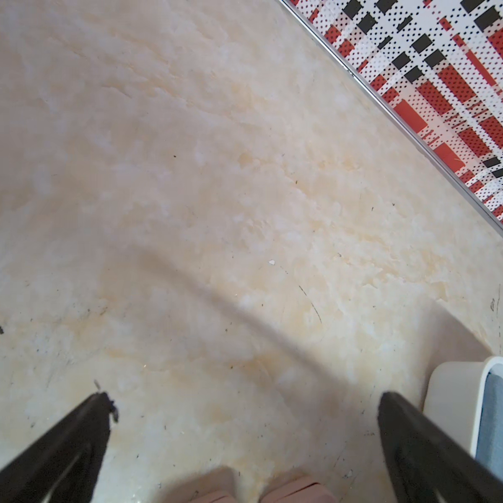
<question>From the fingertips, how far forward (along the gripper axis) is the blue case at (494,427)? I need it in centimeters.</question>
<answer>12.2 centimetres or so.</answer>
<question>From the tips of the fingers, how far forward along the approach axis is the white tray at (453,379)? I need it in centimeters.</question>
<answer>That'd be 17.1 centimetres.</answer>
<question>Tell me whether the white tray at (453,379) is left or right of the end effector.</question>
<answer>right</answer>
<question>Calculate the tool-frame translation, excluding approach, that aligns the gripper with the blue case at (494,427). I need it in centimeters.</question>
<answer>The in-plane displacement from the gripper axis to the blue case at (494,427) amounts to 26.8 centimetres right and 20.3 centimetres down.</answer>
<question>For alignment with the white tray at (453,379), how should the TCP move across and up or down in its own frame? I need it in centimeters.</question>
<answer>It's 25.4 centimetres right and 19.3 centimetres down in the gripper's frame.</answer>
